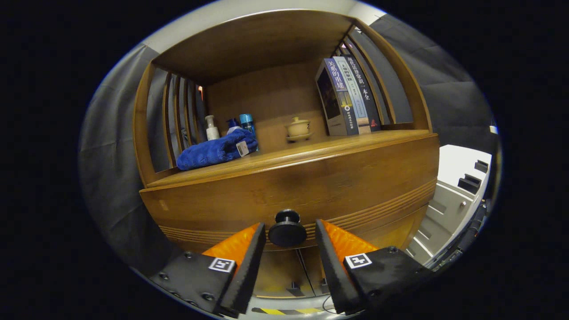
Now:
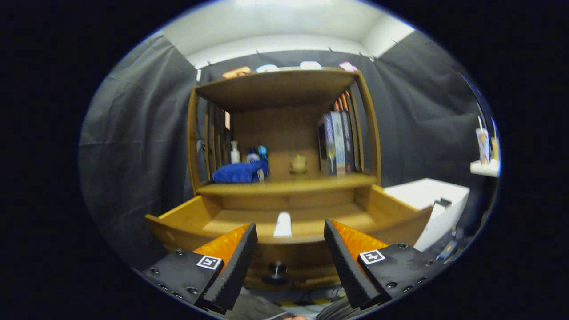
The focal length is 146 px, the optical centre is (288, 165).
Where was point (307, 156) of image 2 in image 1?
[309, 119]
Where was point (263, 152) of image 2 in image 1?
[246, 120]
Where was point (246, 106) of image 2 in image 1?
[221, 74]
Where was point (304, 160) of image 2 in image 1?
[305, 122]
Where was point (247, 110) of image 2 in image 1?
[224, 78]
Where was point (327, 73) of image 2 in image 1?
[316, 15]
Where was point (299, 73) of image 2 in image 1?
[280, 16]
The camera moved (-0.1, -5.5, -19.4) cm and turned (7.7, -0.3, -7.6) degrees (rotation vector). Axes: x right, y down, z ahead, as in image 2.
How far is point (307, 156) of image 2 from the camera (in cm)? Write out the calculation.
Same point in image 1: (309, 119)
Lens distortion: too large to triangulate
Depth ≈ 75.8 cm
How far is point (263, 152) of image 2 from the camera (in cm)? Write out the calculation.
Same point in image 1: (246, 120)
Lens distortion: too large to triangulate
Depth ≈ 70.3 cm
